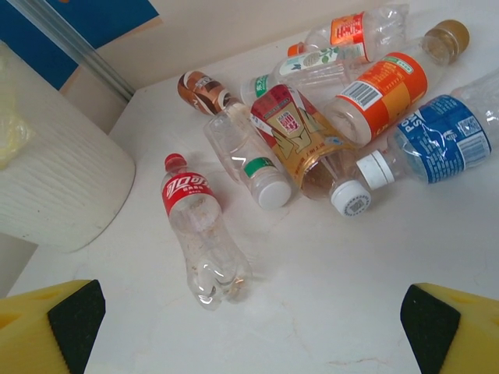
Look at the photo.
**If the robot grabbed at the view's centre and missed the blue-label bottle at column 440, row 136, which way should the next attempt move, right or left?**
Right.

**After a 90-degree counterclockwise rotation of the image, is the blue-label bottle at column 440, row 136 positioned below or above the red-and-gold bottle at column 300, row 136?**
Above.

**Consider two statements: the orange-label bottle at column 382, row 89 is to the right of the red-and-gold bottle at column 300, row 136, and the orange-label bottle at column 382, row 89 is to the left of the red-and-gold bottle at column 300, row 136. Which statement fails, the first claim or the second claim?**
The second claim.

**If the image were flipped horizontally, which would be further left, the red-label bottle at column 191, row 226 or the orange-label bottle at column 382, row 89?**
The orange-label bottle.

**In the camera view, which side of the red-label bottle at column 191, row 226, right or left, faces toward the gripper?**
Right.

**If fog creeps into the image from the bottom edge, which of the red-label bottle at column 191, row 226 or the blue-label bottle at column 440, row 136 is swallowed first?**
The red-label bottle.

